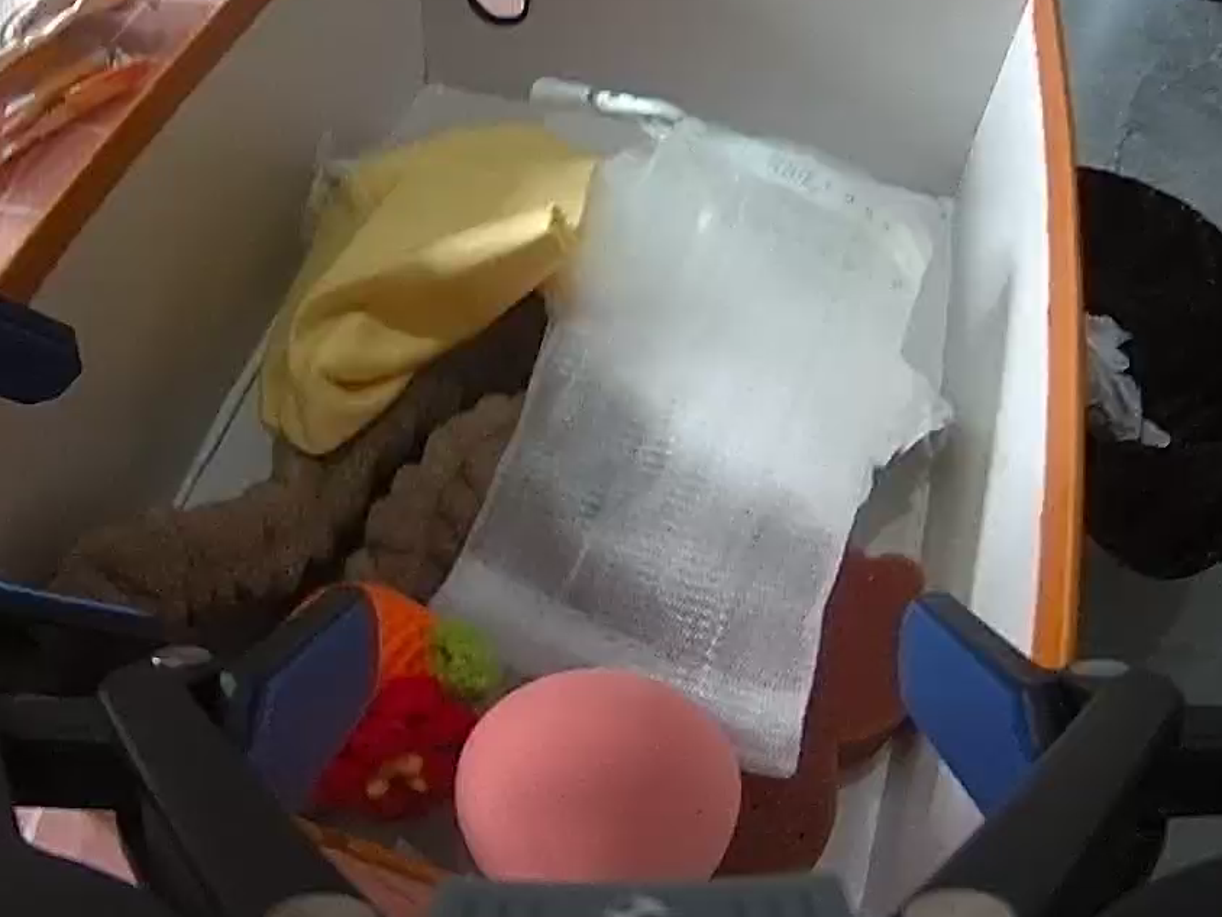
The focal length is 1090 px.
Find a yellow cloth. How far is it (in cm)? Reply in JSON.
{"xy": [429, 275], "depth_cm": 25.3}
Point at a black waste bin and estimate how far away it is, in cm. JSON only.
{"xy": [1189, 374], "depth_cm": 67.1}
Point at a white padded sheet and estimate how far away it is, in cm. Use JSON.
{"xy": [718, 420], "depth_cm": 26.3}
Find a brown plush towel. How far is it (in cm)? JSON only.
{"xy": [372, 478], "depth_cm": 26.7}
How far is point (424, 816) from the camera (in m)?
0.22
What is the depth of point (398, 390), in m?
0.27
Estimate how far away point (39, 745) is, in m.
0.07
